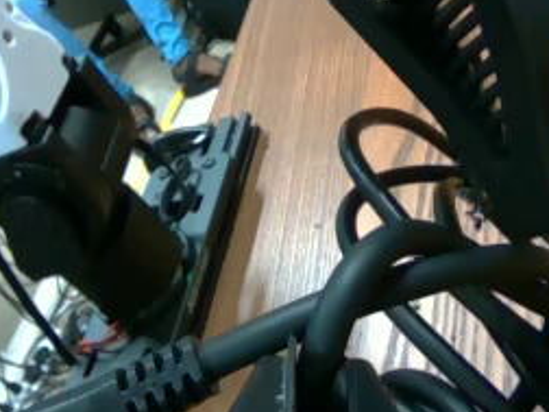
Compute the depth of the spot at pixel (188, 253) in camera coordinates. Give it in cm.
Approx. 43.4 cm

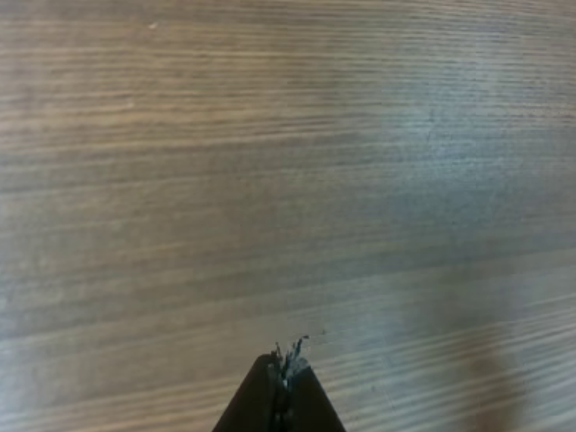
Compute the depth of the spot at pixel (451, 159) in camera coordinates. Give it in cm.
Approx. 26.6 cm

